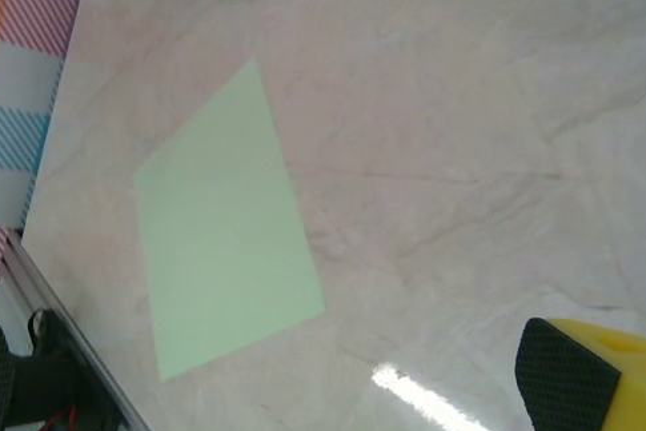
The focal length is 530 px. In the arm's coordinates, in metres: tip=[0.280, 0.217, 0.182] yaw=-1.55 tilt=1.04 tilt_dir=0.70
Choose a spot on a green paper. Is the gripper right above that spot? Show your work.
Green paper: pixel (229, 264)
Going straight down, the gripper lands at: (586, 315)
Gap right in the picture ≈ -0.226 m
Gap up in the picture ≈ 0.033 m
Picture right, in the arm's axes = (cos(yaw), sin(yaw)) = (cos(-1.55), sin(-1.55)) = (0.021, -1.000)
Picture up, in the arm's axes = (-sin(yaw), cos(yaw)) = (1.000, 0.021)
Move = gap right × picture right + gap up × picture up = -0.226 × (0.021, -1.000) + 0.033 × (1.000, 0.021) = (0.028, 0.227) m
Goal = tip + move = (0.280, 0.217) + (0.028, 0.227) = (0.308, 0.444) m
Length of the move = √(0.028² + 0.227²) = 0.229 m
Lined up (within 0.02 m)? 0.229 ≥ 0.02, so no
